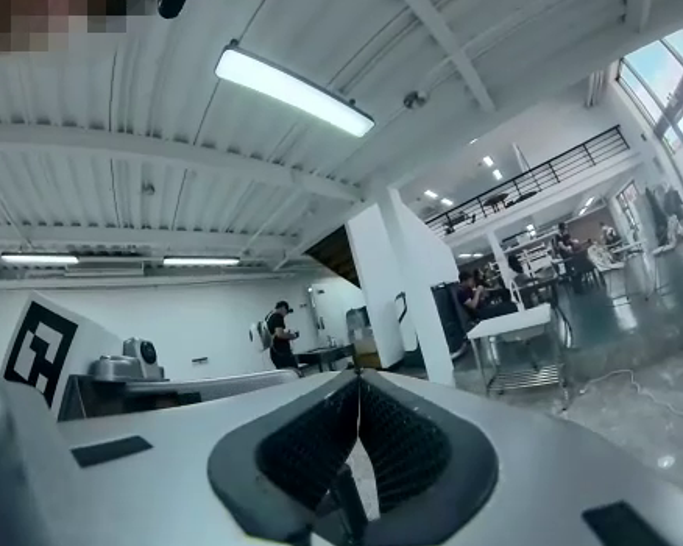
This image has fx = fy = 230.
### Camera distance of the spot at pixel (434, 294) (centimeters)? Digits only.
283.0

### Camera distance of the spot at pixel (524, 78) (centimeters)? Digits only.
143.9

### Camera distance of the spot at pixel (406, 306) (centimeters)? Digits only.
314.6

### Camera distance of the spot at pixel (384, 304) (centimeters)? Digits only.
331.5

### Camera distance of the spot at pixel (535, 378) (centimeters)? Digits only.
155.1

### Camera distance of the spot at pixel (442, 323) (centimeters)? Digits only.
274.5

